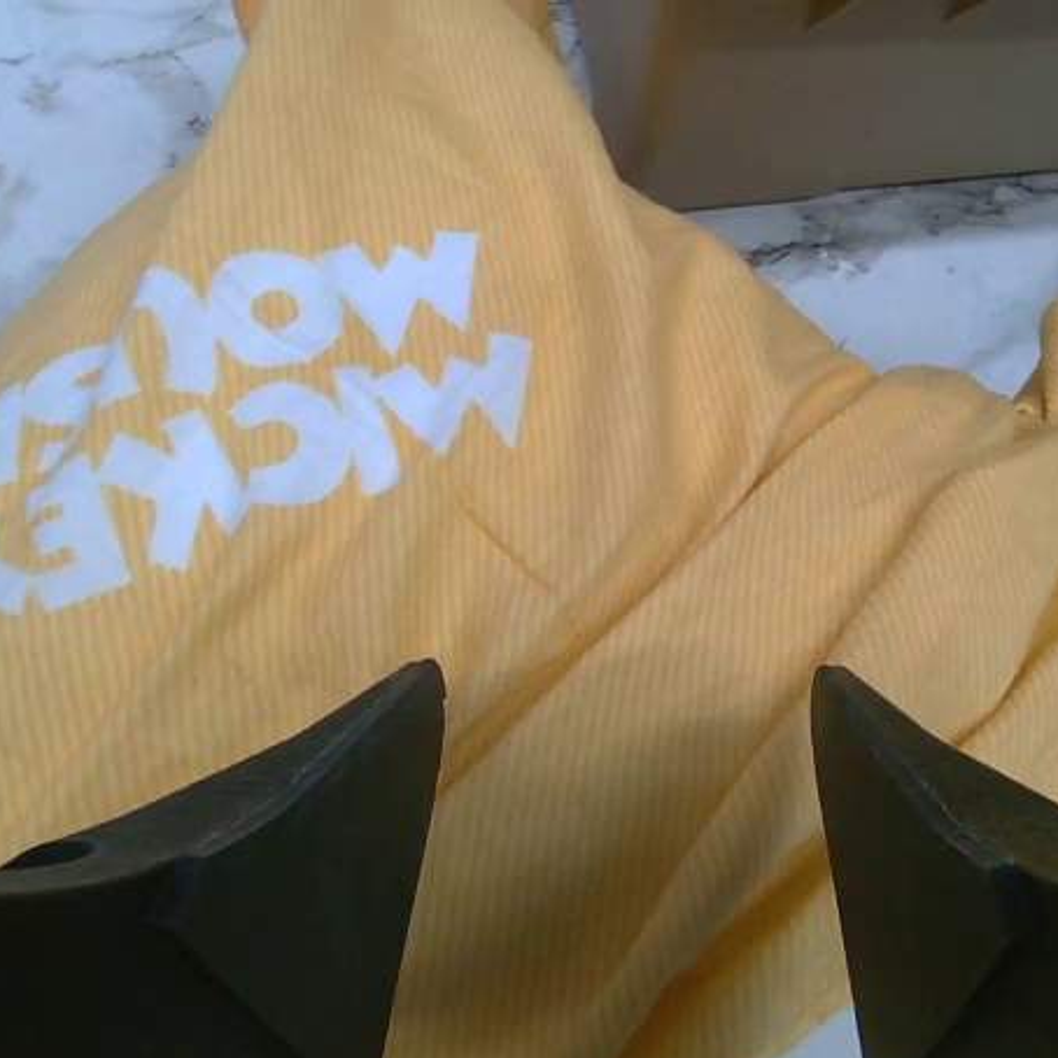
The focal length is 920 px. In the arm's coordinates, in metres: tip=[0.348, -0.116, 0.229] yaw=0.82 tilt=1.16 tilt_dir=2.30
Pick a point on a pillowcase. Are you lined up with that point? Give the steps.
Pillowcase: at (616, 562)
Spot straight below the gripper: (609, 700)
Error right in the image ≈ 0.002 m
Error up in the image ≈ 0.028 m
Image right, in the arm's axes = (cos(yaw), sin(yaw)) = (cos(0.82), sin(0.82)) = (0.682, 0.731)
Image up, in the arm's axes = (-sin(yaw), cos(yaw)) = (-0.731, 0.682)
Move = error right × image right + error up × image up = 0.002 × (0.682, 0.731) + 0.028 × (-0.731, 0.682) = (-0.019, 0.021) m
Goal = tip + move = (0.348, -0.116) + (-0.019, 0.021) = (0.329, -0.095) m
Distance to move = √((-0.019)² + 0.021²) = 0.028 m
Lined up (within 0.02 m)? 0.028 ≥ 0.02, so no
